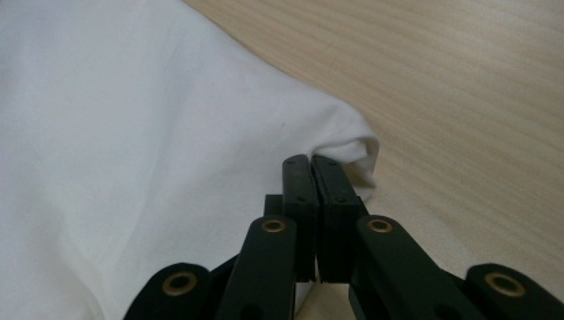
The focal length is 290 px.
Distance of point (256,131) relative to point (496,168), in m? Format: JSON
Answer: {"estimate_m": 0.104}
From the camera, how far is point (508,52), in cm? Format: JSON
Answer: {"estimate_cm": 14.4}
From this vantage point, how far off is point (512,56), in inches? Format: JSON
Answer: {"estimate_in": 5.6}
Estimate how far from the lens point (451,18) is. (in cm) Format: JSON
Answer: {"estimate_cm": 15.9}
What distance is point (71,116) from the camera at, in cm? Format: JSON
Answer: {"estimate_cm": 17.1}
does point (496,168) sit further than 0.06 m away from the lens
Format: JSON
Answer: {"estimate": true}
